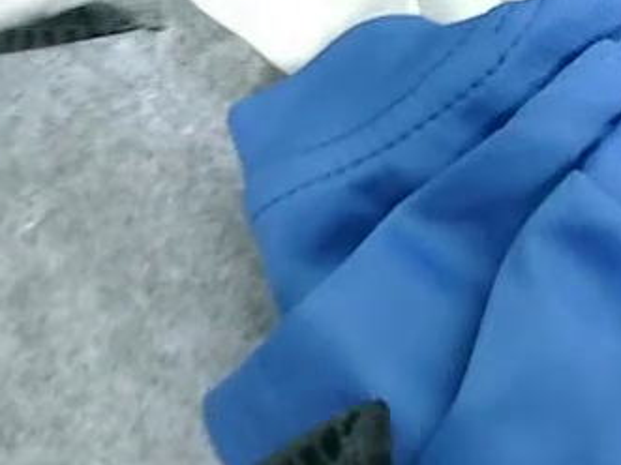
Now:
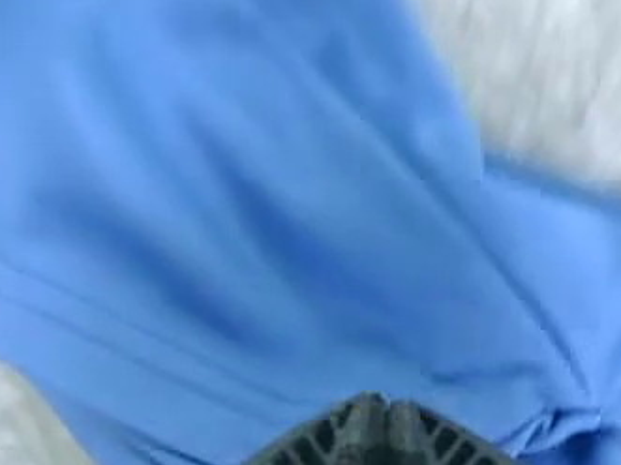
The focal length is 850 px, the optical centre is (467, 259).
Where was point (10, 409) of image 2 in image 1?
out of view
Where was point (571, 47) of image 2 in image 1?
out of view
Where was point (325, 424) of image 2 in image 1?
on the gripper
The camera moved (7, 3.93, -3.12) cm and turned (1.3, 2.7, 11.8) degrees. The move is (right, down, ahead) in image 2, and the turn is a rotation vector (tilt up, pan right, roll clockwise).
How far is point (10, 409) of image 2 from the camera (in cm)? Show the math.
Match in image 1: out of view, so can't triangulate
Depth ≈ 19.9 cm
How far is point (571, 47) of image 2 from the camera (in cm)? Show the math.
Match in image 1: out of view, so can't triangulate
Depth ≈ 19.8 cm
